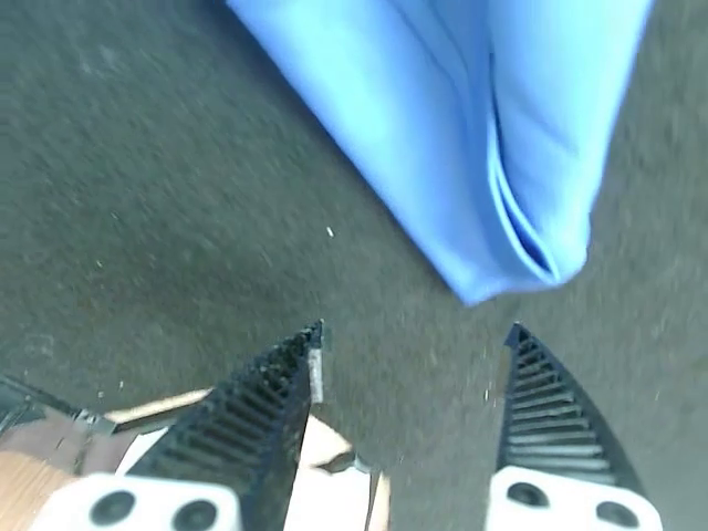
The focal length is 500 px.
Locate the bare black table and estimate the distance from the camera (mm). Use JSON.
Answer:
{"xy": [133, 167], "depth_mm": 150}

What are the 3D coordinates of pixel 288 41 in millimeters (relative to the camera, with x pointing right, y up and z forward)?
(-15, 52, 122)

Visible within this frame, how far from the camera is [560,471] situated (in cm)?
8.4

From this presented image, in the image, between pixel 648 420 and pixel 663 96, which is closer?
pixel 663 96

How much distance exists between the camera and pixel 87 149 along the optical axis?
0.148 metres

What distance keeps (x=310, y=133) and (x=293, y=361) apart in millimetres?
64

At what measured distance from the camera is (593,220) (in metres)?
0.149

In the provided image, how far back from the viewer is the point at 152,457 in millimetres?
84

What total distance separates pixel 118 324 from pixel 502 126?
0.479ft

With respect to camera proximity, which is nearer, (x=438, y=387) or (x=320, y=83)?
(x=320, y=83)

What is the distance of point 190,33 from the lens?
0.131 meters

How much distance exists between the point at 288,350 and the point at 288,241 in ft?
0.158

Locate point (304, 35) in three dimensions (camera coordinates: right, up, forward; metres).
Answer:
(-0.010, 0.053, 0.120)

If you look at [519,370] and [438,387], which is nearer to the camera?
[519,370]

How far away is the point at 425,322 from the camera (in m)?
0.172

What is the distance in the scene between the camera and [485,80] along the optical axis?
0.103 m

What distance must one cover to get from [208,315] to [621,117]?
0.140 meters

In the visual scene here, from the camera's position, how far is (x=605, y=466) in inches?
3.36
